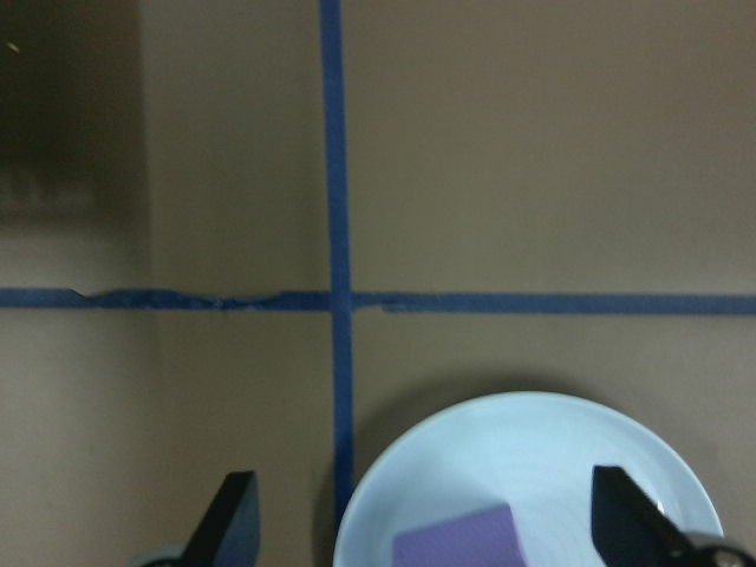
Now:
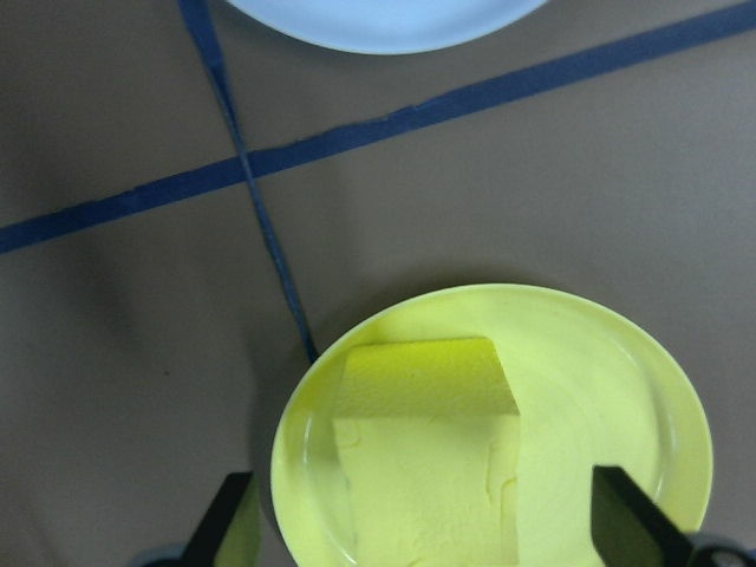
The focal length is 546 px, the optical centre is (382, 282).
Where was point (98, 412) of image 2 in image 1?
out of view
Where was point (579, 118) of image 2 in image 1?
out of view
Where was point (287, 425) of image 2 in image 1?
out of view
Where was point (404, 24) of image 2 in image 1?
out of view
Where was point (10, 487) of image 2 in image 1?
out of view
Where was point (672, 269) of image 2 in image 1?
out of view
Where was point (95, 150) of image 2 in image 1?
out of view
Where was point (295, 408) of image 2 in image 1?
out of view
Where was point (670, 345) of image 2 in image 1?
out of view
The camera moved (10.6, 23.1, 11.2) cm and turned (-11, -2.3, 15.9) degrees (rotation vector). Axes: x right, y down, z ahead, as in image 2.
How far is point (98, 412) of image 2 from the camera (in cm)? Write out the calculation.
Match in image 1: out of view, so can't triangulate
Depth ≈ 26.0 cm
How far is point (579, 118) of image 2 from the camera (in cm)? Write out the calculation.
Match in image 1: out of view, so can't triangulate
Depth ≈ 21.2 cm
